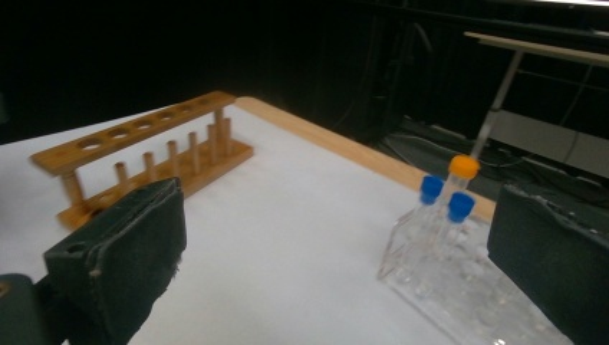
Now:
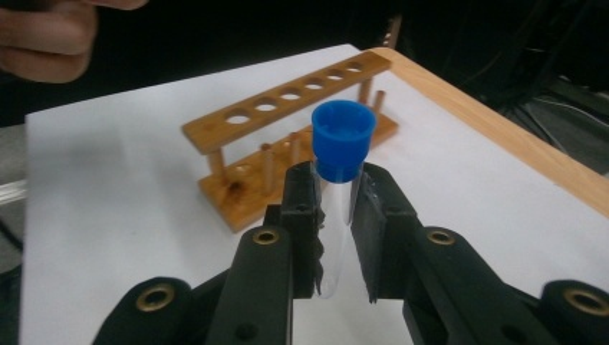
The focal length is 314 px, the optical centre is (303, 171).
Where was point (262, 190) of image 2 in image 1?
hidden
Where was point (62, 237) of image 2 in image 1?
out of view
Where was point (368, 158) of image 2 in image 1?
[228, 176]
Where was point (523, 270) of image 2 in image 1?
[351, 231]
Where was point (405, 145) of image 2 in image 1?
[261, 163]
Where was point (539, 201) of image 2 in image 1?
[363, 185]
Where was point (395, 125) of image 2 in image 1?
[250, 148]
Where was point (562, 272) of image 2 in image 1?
[378, 226]
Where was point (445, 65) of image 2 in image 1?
[316, 115]
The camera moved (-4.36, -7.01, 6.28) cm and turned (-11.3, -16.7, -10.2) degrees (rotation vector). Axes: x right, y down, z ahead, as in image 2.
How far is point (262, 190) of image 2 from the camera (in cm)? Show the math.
Same point in image 1: hidden, so can't triangulate
Depth by eye ≈ 30.2 cm
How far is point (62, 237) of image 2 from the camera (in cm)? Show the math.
Same point in image 1: out of view, so can't triangulate
Depth by eye ≈ 27.6 cm
